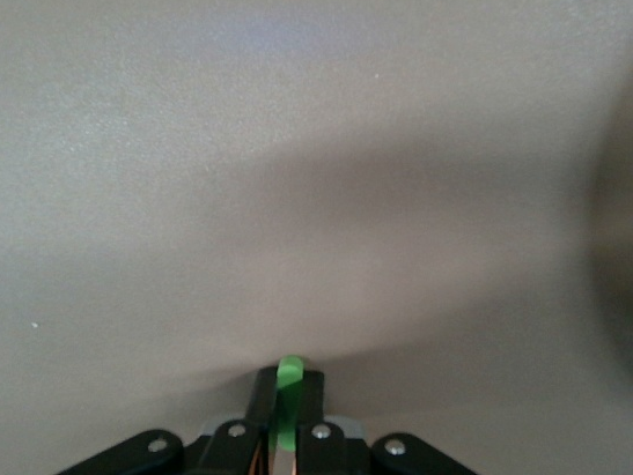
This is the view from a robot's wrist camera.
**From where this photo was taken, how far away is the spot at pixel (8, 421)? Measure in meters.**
About 0.165 meters.

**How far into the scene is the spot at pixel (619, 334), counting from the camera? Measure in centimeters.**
About 14.7 centimeters.

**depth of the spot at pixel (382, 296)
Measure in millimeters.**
About 150 millimeters.

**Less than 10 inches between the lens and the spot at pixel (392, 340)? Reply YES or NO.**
YES.

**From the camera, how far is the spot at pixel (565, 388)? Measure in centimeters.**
About 15.3 centimeters.

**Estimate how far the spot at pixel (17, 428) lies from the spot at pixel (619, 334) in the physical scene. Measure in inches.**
About 8.5 inches.

